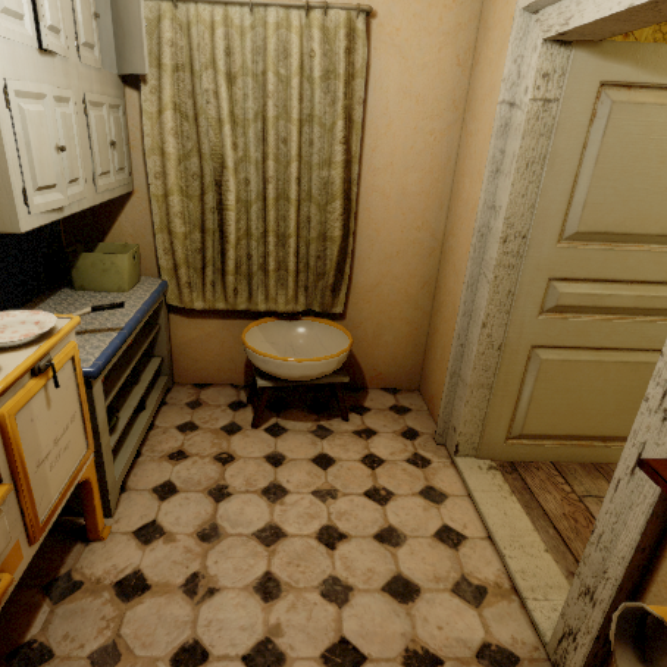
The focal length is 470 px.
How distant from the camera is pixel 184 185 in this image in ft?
9.15

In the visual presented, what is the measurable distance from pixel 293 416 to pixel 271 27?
2.26 m

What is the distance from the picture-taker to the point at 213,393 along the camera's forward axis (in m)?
3.29

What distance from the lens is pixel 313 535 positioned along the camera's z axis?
220 cm

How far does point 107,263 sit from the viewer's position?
2632mm

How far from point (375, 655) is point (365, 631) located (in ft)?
0.31

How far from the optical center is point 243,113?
263 cm

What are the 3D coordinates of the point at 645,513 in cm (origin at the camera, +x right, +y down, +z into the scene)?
(81, 47, 129)

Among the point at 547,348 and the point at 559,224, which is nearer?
the point at 559,224

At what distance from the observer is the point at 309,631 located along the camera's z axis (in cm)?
177

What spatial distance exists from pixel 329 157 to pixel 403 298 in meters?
1.07

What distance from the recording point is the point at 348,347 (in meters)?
2.82

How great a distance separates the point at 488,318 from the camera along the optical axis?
8.09 ft

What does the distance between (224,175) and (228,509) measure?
1836 mm

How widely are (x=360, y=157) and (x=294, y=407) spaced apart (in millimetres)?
1663

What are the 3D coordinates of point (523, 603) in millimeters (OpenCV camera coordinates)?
(770, 1102, 1973)

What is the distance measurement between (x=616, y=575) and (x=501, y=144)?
181cm

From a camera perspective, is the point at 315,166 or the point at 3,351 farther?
the point at 315,166

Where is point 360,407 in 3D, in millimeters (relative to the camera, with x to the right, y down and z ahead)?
(177, 514, 3269)

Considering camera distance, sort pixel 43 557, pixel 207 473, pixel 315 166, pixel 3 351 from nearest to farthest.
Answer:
1. pixel 3 351
2. pixel 43 557
3. pixel 207 473
4. pixel 315 166

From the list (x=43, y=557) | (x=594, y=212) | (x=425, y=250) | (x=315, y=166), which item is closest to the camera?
(x=43, y=557)

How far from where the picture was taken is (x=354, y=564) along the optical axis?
6.79 feet

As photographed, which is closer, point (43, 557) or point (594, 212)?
point (43, 557)
